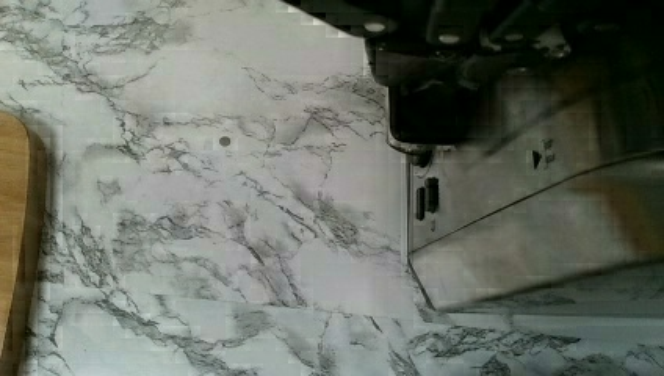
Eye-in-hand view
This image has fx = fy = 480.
How distant is the point at x=350, y=212 from the point at x=86, y=218, in centimetres? No need to be exact.
Answer: approx 14cm
How distant is the point at x=494, y=209 from the point at x=620, y=188, in centimetres? No need to be exact.
Answer: approx 5cm
How distant is the point at x=495, y=195 from the point at x=290, y=72, in centimetres? No need to be exact.
Answer: approx 17cm
How far does the point at x=86, y=218 lie from the point of view of this shot, in centimetres? No need to be exact.
Answer: 25cm, roughly.
Which has the larger distance to the camera, the point at x=290, y=72 or the point at x=620, y=188?
Answer: The more distant is the point at x=290, y=72.
Which of the two, the point at x=494, y=209 or the point at x=350, y=212, is further from the camera?
Answer: The farther one is the point at x=350, y=212.
Out of the point at x=495, y=195 and the point at x=166, y=273, which one is the farther away?
Answer: The point at x=166, y=273 is farther.
